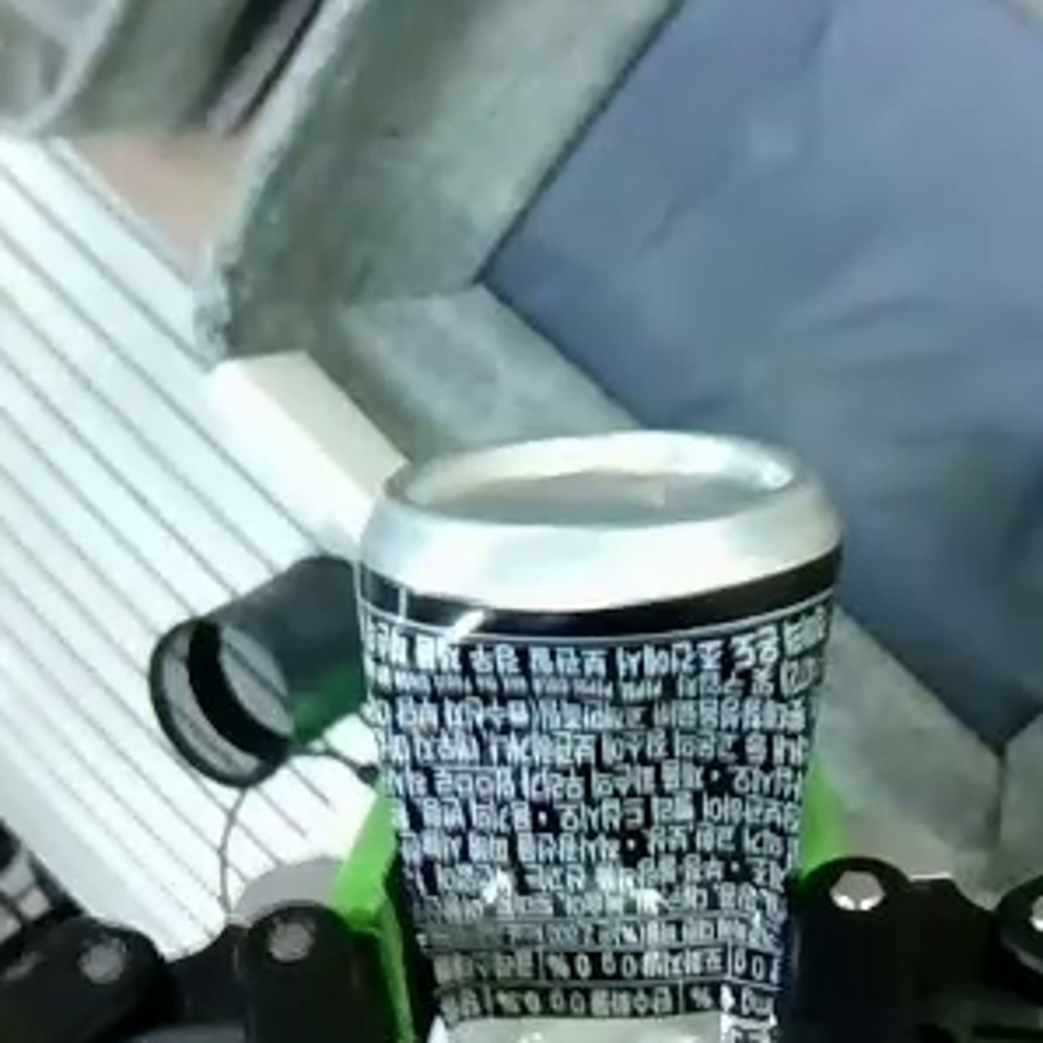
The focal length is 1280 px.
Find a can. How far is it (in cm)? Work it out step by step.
Location: (596, 614)
Edges: (393, 806), (799, 806)
Size in pixels = 799 - 393 = 406 px
Real size ≈ 3.8 cm
Distance from the camera = focal length * real size / size in pixels = 1280 * 3.8 / 406 = 12.0 cm
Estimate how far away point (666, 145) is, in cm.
35.1
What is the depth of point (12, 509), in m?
0.695
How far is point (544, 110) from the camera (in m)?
0.353
